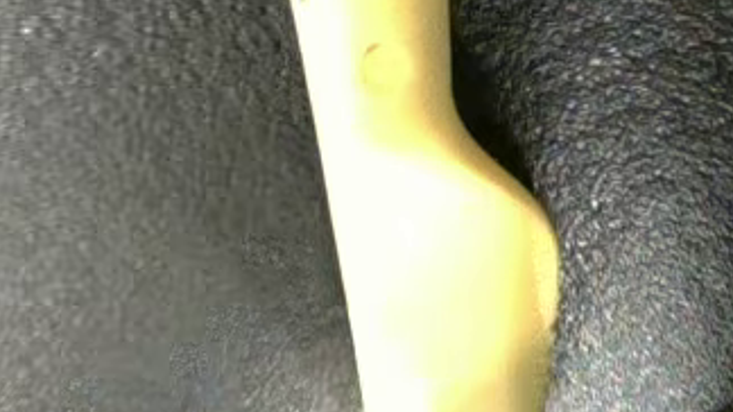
From where the camera stands, is the spot at pixel (166, 299) or the spot at pixel (501, 87) closer? Answer: spot at pixel (501, 87)
If I'm looking through this camera, how far away is the spoon at (417, 254)? (in m) Answer: 0.074
Give me the range from the camera to the spot at pixel (704, 84). (in m) Answer: 0.067
Report the depth value at the spot at pixel (317, 53). (in m) Answer: 0.067
Need depth of the spot at pixel (716, 374) from the camera. (in m) Answer: 0.090
How far back from the lens is the spot at pixel (702, 279)? (in m) Answer: 0.082
How far does the camera sit from the spot at pixel (107, 1)? (in m) Answer: 0.071
